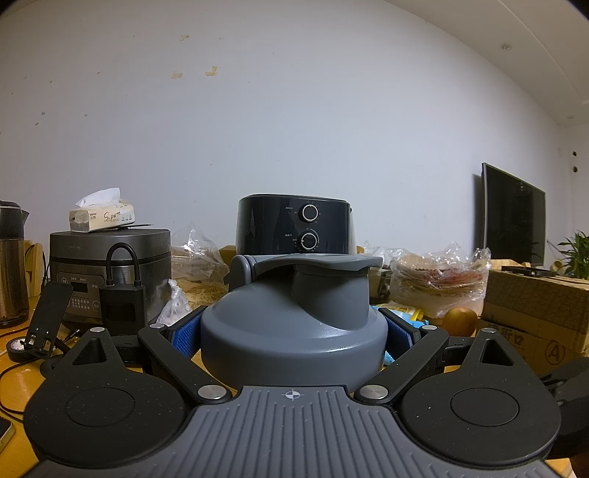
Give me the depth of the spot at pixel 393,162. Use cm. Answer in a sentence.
The spot at pixel 393,162 is at a depth of 110.8 centimetres.

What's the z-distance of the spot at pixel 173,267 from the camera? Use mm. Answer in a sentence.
From the lens, the spot at pixel 173,267 is about 727 millimetres away.

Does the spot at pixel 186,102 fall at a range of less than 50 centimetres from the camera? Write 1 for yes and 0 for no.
0

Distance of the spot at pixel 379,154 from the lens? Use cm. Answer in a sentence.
The spot at pixel 379,154 appears at a camera distance of 108.7 centimetres.

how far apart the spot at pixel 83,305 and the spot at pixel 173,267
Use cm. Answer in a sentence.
The straight-line distance between the spot at pixel 83,305 and the spot at pixel 173,267 is 36.0 centimetres.

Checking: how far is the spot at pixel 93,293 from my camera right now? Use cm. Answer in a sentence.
The camera sees the spot at pixel 93,293 at a depth of 37.4 centimetres.

